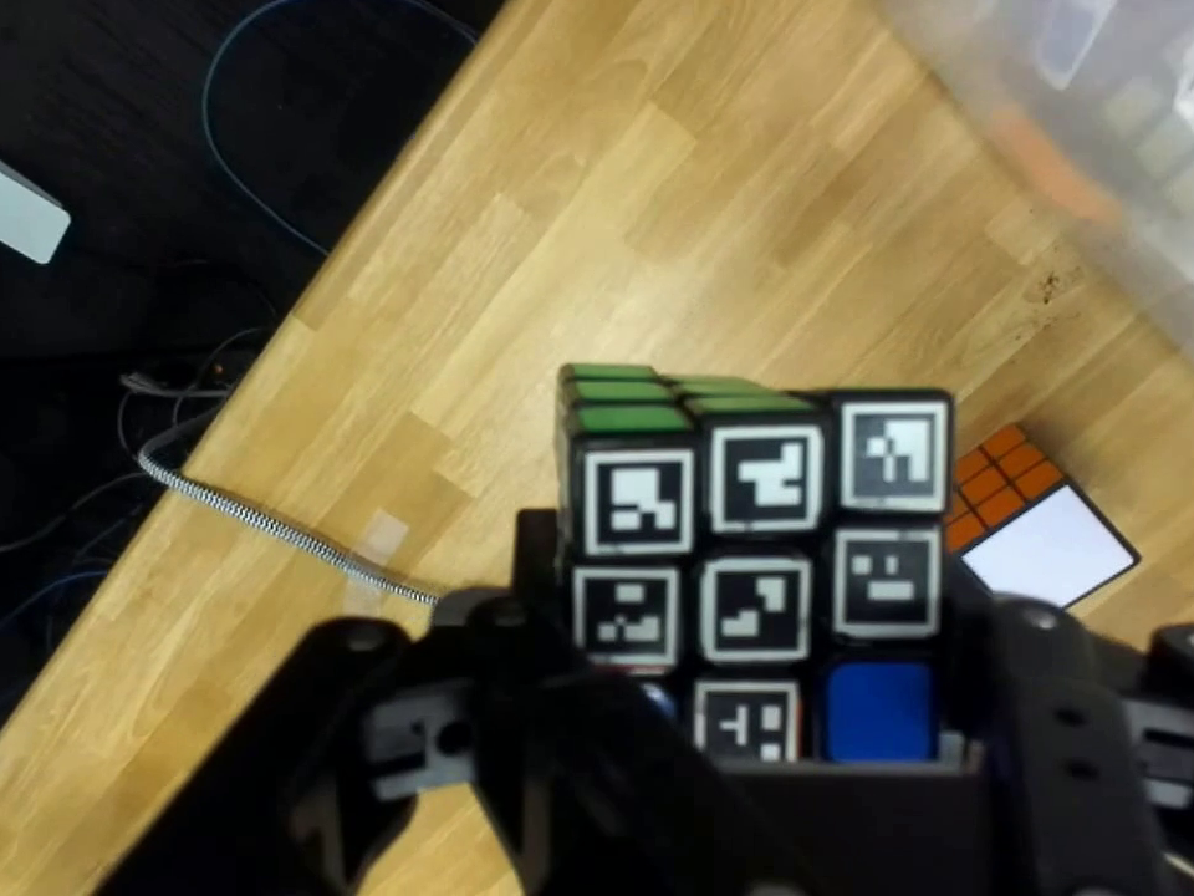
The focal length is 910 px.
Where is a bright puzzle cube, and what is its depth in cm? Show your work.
Location: (750, 493)
Endpoints: (559, 560), (942, 569)
Size in the image = √((942 − 559)² + (569 − 560)²) = 383 px
Real size ≈ 5.6 cm
Depth = focal length × real size / size in the image = 910 × 5.6 / 383 = 13.3 cm
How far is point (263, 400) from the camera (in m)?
0.43
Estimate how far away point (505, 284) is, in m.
0.40
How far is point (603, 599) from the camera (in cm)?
13.3
